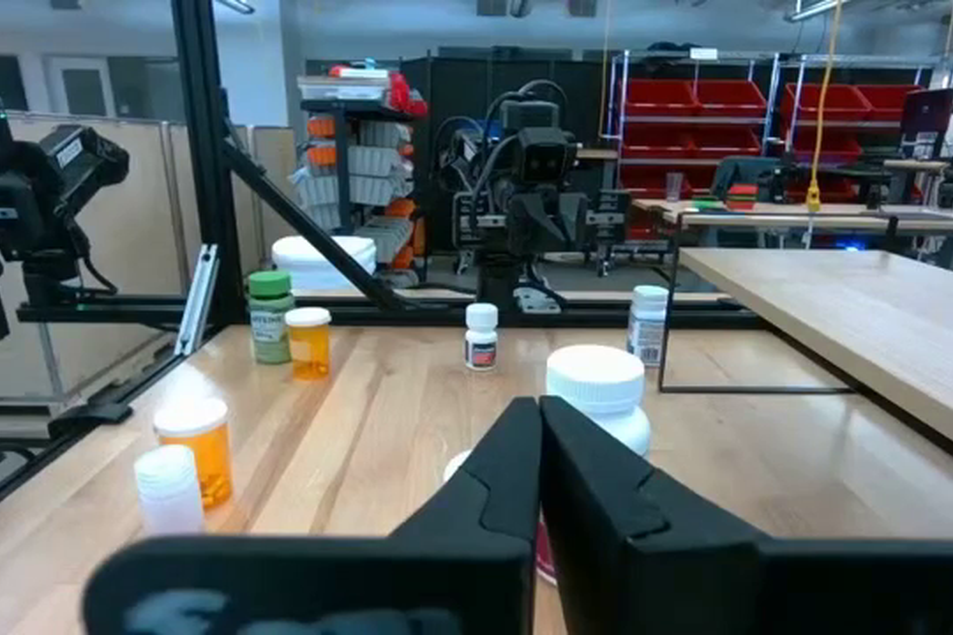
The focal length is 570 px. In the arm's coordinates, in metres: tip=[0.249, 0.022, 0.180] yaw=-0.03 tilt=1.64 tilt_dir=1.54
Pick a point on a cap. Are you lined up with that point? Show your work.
Cap: pixel (595, 376)
Going straight down, the gripper lands: below the picture
Error right in the picture ≈ 0.047 m
Error up in the picture ≈ 0.165 m
Picture right, in the arm's axes = (cos(yaw), sin(yaw)) = (cos(-0.03), sin(-0.03)) = (1.000, -0.030)
Picture up, in the arm's axes = (-sin(yaw), cos(yaw)) = (0.030, 1.000)
Move = error right · picture right + error up · picture up = 0.047 · (1.000, -0.030) + 0.165 · (0.030, 1.000) = (0.052, 0.164) m
Target = tip + move = (0.249, 0.022) + (0.052, 0.164) = (0.301, 0.186) m
Distance to move = √(0.052² + 0.164²) = 0.172 m
Lined up (within 0.02 m)? 0.172 ≥ 0.02, so no
